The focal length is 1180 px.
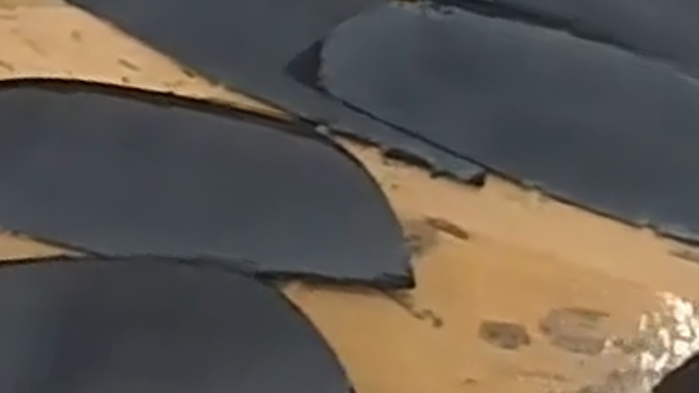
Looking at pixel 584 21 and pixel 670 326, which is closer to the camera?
pixel 670 326

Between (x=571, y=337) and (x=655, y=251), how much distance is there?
0.108 feet

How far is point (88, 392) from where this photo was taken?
298 millimetres

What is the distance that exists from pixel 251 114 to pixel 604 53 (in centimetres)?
9.9

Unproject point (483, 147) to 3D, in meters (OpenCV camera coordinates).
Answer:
(0.036, -0.013, 0.319)

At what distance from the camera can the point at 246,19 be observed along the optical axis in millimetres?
336

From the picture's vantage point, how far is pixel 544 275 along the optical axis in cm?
30.6

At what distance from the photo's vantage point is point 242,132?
31.6cm

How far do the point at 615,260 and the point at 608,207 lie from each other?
1.5 centimetres

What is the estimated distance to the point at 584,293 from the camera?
304 mm

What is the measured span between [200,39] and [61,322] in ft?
0.291

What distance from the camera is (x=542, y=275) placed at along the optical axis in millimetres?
306

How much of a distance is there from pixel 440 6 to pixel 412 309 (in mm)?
89

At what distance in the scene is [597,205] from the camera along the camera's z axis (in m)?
0.312

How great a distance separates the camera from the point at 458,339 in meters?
0.299

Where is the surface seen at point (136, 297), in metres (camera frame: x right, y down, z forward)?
(-0.055, 0.026, 0.305)

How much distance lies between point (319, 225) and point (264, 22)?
2.51 inches

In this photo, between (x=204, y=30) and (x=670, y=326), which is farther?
(x=204, y=30)

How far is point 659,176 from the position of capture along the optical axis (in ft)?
1.027

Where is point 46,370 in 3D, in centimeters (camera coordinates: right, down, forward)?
(-7.7, 4.4, 30.1)
